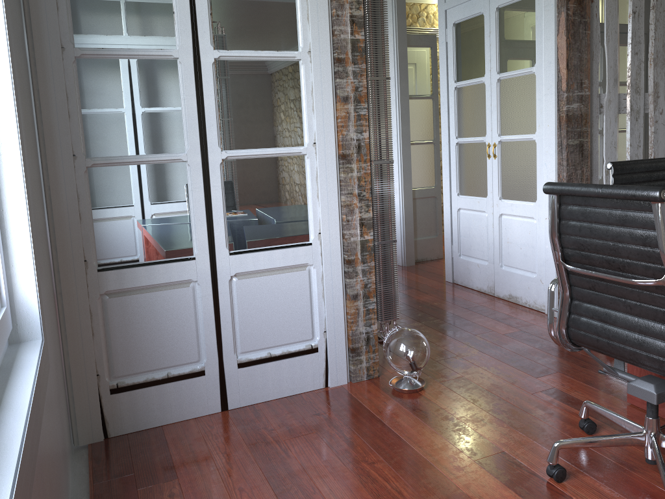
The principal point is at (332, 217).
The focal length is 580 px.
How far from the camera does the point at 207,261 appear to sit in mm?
2538

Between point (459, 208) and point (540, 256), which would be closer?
point (540, 256)

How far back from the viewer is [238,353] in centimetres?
265

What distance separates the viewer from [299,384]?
277 cm

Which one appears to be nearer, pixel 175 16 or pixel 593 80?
pixel 175 16

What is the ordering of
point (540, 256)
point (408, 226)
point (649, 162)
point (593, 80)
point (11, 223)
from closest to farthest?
point (11, 223) < point (649, 162) < point (593, 80) < point (540, 256) < point (408, 226)

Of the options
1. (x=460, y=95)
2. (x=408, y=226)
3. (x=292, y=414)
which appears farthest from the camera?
(x=408, y=226)

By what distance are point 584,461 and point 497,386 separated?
683 mm

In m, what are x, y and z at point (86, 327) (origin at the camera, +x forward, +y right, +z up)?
(2.35, -1.01, -0.45)

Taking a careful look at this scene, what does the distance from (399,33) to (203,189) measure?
3.35m

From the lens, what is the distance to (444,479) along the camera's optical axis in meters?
2.02

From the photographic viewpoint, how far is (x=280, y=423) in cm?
249

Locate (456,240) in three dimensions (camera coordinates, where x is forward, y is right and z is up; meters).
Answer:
(4.66, 1.00, -0.18)

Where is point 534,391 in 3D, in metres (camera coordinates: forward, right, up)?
(2.67, 0.94, -0.81)

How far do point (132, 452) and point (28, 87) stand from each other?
1.47 meters

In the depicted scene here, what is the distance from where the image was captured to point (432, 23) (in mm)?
6828

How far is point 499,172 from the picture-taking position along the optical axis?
411cm

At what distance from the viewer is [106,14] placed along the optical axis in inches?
90.5

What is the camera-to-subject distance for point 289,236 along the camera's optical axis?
106 inches

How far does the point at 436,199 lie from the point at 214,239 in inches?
138

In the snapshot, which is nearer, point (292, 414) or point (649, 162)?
point (292, 414)

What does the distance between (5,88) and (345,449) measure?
1712 millimetres

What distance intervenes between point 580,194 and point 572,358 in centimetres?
159
